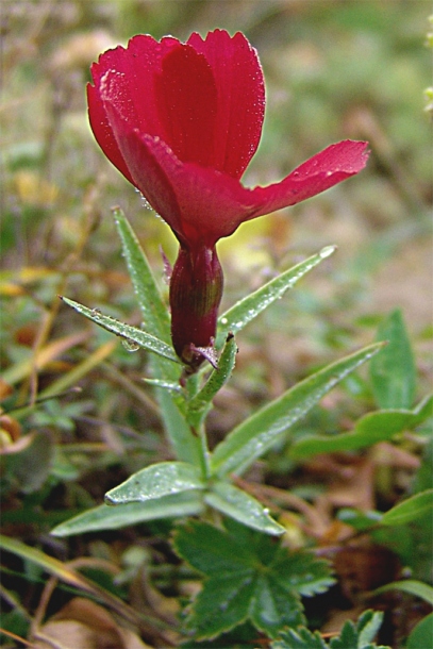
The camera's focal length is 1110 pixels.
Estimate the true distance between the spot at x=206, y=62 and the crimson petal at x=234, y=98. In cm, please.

about 0.5 centimetres

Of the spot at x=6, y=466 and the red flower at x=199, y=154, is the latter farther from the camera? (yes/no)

no

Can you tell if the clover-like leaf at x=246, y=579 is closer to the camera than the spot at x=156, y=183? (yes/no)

no

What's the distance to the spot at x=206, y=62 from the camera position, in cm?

about 12.8 centimetres

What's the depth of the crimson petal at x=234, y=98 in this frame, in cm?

about 12.9 centimetres

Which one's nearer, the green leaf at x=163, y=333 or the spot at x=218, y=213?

the spot at x=218, y=213

